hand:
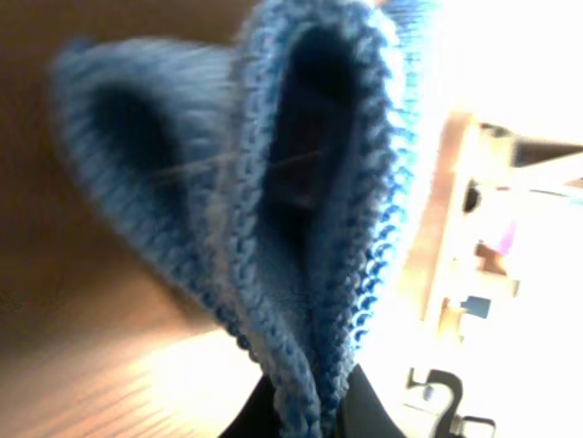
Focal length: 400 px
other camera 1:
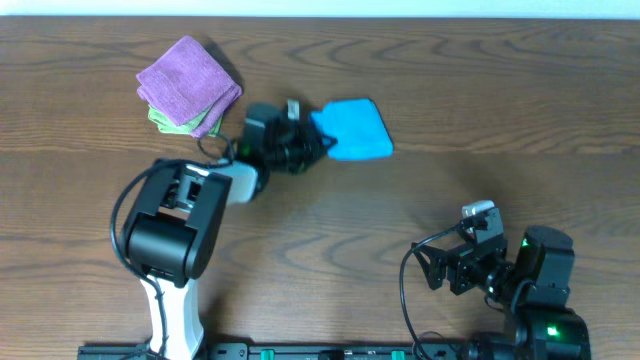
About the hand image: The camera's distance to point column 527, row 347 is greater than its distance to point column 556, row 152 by 155 centimetres.
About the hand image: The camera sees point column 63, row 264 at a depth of 9 centimetres.
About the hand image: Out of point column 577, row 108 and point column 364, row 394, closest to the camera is point column 364, row 394.
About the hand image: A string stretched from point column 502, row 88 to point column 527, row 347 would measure 265 centimetres.
